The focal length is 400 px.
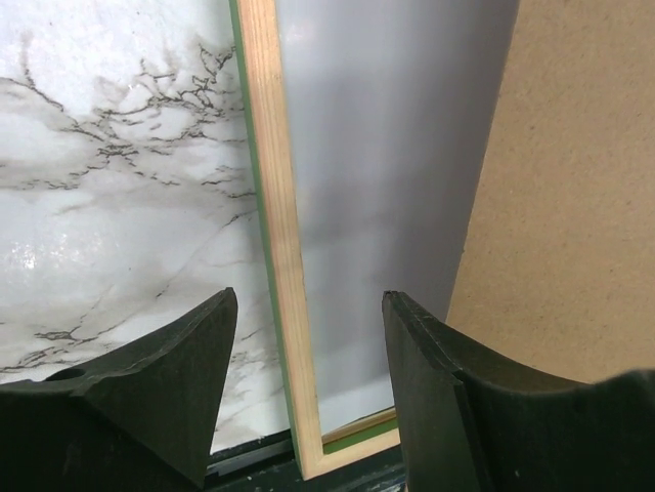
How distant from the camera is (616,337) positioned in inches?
5.92

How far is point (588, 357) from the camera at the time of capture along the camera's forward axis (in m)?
0.156

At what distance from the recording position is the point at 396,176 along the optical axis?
0.223 meters

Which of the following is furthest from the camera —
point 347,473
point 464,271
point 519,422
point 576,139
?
point 347,473

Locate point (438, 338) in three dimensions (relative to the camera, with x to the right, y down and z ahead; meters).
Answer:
(0.026, 0.021, 0.097)

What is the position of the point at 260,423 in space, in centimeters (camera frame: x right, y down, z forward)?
(-4.3, 10.7, 24.8)

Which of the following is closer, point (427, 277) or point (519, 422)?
point (519, 422)

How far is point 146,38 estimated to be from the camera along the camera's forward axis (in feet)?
0.528

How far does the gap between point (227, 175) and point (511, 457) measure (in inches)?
6.58

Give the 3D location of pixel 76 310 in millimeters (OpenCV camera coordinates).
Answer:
(-119, 28, 186)

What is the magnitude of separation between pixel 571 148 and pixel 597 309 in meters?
0.062

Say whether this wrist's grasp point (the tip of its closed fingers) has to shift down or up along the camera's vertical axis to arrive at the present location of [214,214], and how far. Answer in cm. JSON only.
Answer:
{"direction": "up", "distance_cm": 3.6}

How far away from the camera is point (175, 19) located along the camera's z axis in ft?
0.533

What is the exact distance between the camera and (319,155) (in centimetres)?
20.4

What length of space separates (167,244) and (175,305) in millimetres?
33

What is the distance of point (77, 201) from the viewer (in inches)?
6.74

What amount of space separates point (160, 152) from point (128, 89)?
0.027 metres

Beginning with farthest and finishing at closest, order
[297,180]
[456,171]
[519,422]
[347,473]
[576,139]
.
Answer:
[347,473] > [456,171] > [297,180] > [576,139] > [519,422]

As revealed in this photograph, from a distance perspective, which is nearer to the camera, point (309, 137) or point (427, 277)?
point (309, 137)

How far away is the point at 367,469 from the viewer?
11.80 inches

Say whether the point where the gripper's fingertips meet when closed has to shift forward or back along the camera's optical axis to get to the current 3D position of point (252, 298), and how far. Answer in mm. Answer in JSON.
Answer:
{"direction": "forward", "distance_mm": 68}

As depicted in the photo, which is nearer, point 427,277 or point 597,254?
point 597,254

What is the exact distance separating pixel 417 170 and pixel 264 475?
0.718 feet

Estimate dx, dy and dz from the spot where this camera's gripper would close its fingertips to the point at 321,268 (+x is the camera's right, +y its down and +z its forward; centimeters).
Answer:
(0.2, -0.9, 7.7)

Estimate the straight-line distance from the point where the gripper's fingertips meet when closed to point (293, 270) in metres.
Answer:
0.056

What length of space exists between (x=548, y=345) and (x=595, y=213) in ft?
0.181

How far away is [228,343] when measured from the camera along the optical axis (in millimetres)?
133
